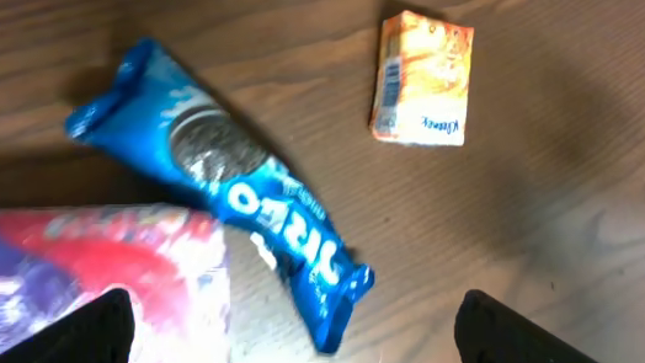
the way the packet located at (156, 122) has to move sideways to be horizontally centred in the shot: right.
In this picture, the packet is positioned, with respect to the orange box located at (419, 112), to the left.
